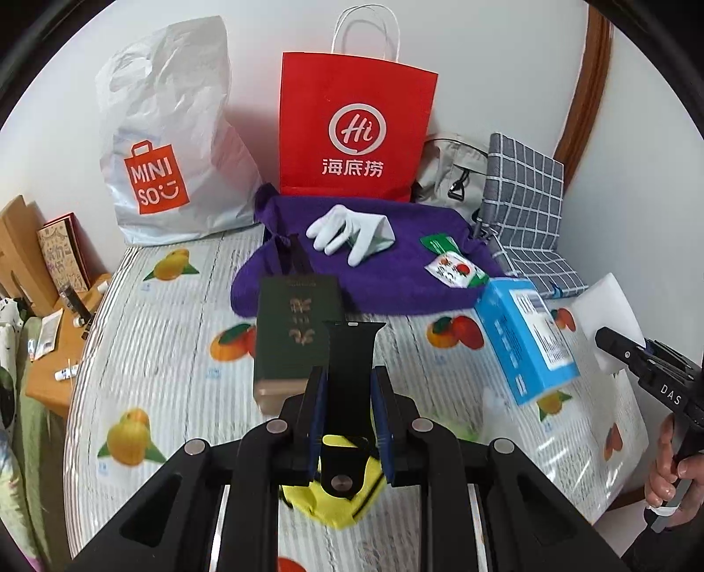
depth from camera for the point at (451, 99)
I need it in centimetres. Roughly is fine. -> Approximately 40 centimetres.
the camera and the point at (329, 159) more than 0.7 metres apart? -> No.
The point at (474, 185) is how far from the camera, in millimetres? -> Approximately 427 millimetres.
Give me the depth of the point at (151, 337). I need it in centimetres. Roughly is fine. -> Approximately 25 centimetres.
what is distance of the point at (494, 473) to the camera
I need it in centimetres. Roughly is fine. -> Approximately 5 centimetres.
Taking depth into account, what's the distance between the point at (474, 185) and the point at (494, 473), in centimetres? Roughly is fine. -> Approximately 50 centimetres.
